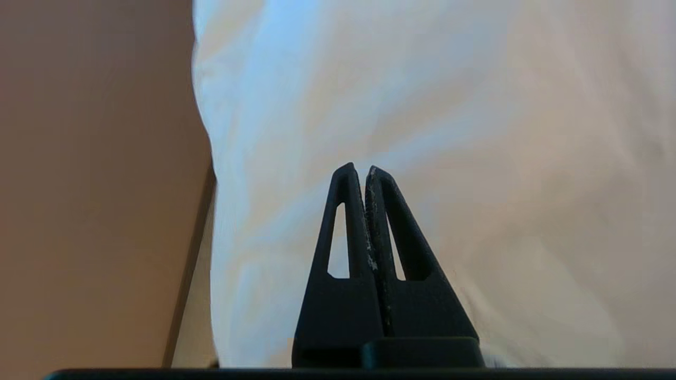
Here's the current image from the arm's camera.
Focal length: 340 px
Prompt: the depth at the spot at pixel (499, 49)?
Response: About 0.228 m

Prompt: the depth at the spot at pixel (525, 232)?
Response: About 0.227 m

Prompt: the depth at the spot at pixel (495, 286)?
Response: About 0.243 m

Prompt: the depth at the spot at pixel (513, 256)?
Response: About 0.234 m

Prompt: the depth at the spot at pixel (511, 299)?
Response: About 0.238 m

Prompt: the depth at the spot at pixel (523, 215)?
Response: About 0.226 m

